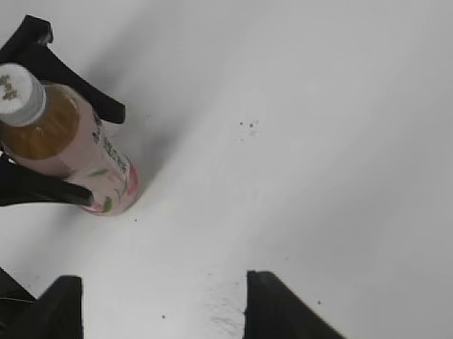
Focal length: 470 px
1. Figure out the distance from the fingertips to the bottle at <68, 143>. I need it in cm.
18.8 centimetres
